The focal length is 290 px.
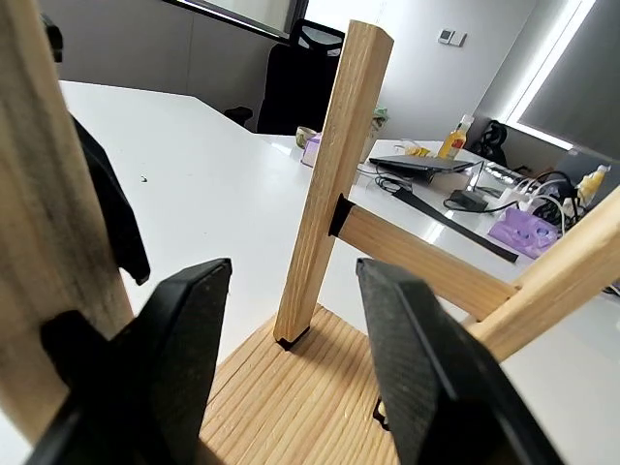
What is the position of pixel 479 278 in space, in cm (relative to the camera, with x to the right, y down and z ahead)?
(9.3, 1.5, 15.6)

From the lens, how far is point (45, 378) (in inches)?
3.03

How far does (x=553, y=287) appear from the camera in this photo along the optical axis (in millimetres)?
129

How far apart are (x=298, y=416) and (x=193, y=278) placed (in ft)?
0.48

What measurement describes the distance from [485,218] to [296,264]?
25.27 inches

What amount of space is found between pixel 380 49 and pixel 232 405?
20.8 cm

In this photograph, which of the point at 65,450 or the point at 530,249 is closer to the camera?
the point at 65,450

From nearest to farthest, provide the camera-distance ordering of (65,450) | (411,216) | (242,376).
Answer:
(65,450)
(242,376)
(411,216)

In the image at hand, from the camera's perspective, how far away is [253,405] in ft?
0.59

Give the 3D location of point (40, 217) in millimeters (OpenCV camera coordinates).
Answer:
(-58, -7, 65)

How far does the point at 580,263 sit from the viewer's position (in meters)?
0.12

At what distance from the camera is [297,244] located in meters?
0.19

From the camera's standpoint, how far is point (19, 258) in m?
0.06

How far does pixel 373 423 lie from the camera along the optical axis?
19.4 centimetres

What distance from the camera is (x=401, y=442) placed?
0.223ft

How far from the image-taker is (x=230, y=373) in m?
0.19

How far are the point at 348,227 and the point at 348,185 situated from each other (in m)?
0.03

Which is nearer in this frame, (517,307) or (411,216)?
(517,307)

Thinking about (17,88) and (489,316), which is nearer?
(17,88)

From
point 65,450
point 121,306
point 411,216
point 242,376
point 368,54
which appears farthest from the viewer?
point 411,216

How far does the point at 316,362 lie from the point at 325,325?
0.04m

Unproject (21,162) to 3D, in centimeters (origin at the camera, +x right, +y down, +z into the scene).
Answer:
(-5.7, -1.8, 5.9)

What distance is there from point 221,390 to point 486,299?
0.526 ft
